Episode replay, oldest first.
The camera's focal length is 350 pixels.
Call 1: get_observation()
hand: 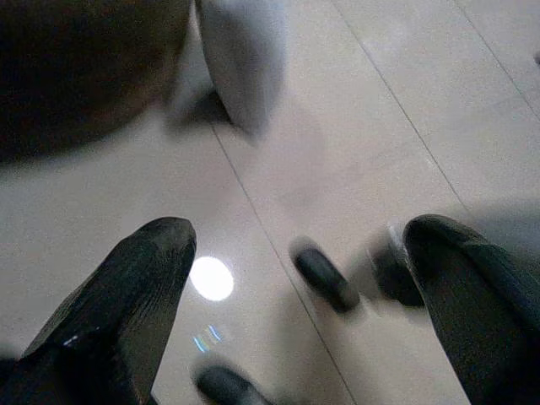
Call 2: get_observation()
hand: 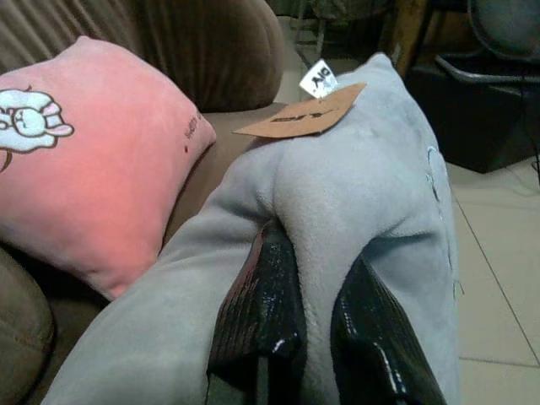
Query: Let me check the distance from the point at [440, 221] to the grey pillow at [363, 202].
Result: Roughly 4.2 cm
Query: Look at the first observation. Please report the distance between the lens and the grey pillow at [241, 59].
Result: Roughly 61.0 cm
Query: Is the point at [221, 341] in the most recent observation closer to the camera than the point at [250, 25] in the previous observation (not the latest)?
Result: Yep
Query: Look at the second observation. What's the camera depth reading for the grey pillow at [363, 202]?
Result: Roughly 8.1 cm
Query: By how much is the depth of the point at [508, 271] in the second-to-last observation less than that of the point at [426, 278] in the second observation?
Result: 3.4 cm
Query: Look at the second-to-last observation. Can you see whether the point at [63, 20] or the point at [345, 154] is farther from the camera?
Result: The point at [345, 154]
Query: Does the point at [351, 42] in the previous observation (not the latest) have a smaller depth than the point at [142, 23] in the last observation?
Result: Nope
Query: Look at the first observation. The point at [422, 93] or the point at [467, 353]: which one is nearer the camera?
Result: The point at [467, 353]
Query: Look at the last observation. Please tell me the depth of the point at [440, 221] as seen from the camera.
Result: Roughly 10.9 cm
